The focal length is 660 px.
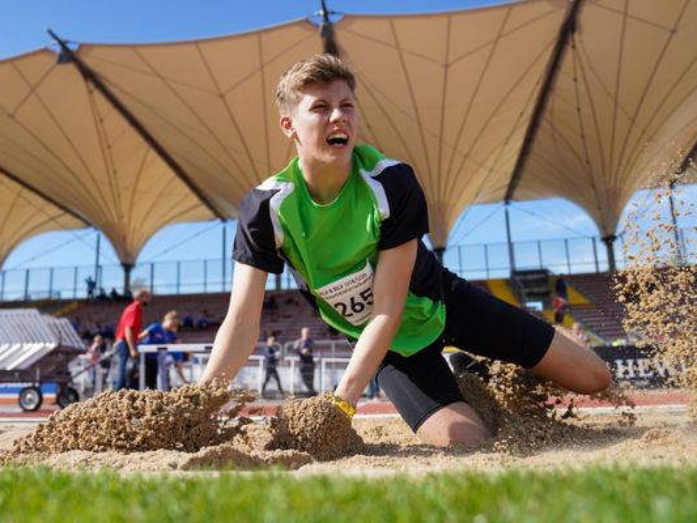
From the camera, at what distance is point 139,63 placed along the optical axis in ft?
76.0

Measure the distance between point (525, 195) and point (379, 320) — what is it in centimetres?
3678

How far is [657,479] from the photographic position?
5.26ft

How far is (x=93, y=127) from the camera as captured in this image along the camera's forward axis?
2805cm

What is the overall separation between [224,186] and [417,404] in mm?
29726

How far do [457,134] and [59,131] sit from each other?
55.0ft

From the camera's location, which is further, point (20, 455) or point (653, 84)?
point (653, 84)

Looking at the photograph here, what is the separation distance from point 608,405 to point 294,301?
27.1 meters

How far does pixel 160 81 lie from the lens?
79.4ft

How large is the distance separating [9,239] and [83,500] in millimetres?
45969

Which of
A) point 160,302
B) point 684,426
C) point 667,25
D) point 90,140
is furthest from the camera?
point 160,302

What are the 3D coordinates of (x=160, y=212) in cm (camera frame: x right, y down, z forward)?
(-1080, -282, 3794)

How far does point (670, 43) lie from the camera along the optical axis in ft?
72.0

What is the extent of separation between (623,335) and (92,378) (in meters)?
13.7

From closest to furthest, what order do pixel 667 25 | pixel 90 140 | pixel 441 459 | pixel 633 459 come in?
pixel 633 459
pixel 441 459
pixel 667 25
pixel 90 140

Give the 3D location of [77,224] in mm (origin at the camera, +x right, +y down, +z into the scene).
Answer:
(-17228, -2374, 42174)

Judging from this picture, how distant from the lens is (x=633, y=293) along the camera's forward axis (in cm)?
449

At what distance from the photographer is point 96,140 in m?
29.1

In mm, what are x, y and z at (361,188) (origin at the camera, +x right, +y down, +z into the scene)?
(65, -358, 3242)

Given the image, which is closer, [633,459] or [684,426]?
[633,459]

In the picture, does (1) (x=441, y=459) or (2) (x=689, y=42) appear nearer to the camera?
(1) (x=441, y=459)

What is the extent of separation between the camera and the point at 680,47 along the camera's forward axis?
22.1 m

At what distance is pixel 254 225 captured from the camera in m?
3.22
